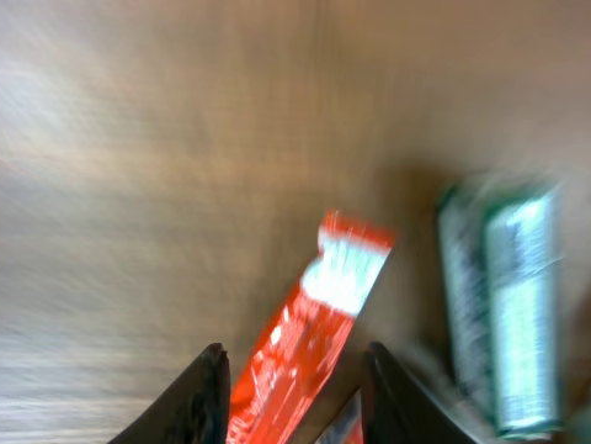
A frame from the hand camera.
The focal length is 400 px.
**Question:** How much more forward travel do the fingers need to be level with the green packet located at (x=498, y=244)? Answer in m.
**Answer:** Roughly 0.048 m ahead of the tips.

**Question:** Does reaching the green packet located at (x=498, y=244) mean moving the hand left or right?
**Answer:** Right for the green packet located at (x=498, y=244).

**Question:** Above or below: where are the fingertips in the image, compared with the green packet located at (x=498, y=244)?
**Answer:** In the image, the fingertips are below the green packet located at (x=498, y=244).

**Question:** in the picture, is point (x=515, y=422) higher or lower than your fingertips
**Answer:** Point (x=515, y=422) is lower in the picture.

